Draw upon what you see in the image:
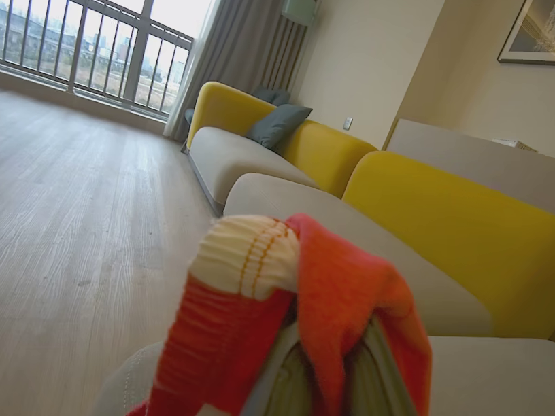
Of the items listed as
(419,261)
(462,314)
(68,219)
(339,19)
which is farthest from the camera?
(339,19)

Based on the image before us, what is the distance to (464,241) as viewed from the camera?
1.009 metres

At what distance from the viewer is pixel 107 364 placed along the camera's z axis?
78.6cm

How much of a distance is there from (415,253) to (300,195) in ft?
1.666

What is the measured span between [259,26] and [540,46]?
236.4 cm

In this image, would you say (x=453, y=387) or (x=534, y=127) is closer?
(x=453, y=387)

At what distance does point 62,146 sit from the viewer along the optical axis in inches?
83.32

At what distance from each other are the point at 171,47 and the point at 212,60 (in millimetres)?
428

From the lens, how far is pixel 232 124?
2.629 m

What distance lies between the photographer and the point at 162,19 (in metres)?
3.142

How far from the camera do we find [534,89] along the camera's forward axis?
1504 millimetres

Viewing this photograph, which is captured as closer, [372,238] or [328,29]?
[372,238]

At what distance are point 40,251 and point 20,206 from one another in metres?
0.332

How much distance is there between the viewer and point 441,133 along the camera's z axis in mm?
1557

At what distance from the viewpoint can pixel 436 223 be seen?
1.132 m

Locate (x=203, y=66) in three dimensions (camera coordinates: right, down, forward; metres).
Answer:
(-0.658, -1.273, 3.177)

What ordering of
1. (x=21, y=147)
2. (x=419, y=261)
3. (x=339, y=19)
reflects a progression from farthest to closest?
(x=339, y=19) → (x=21, y=147) → (x=419, y=261)

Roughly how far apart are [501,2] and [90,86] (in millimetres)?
3283

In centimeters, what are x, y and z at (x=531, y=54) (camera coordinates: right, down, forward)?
(129.8, -79.4, 155.2)

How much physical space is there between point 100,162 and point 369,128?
1.618m

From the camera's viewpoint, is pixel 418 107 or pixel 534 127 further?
pixel 418 107

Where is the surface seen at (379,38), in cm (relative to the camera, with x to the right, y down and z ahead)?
(70.0, -116.4, 224.0)

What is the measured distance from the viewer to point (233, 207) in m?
1.442
